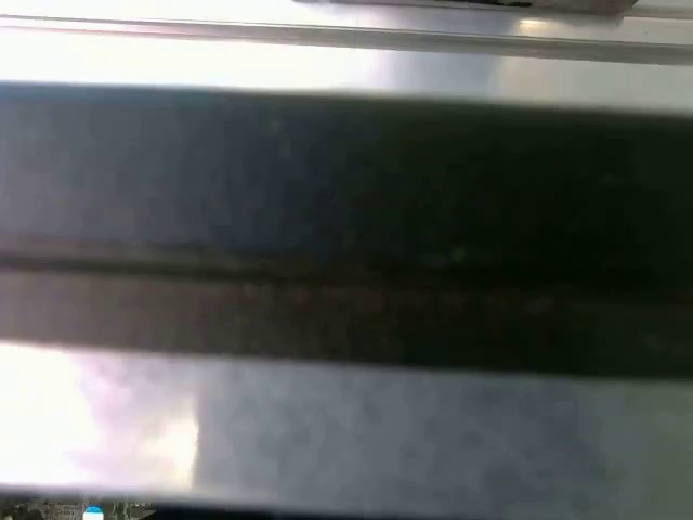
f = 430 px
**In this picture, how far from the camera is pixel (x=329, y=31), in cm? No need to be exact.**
Close to 20 centimeters.

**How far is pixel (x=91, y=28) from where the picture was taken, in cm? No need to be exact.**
20 centimeters.

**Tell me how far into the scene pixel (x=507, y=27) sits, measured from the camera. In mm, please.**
Pixel (x=507, y=27) sits about 201 millimeters away.

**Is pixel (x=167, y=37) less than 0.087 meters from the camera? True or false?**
false

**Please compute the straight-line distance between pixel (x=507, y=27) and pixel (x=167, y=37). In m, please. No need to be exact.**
Roughly 0.16 meters.

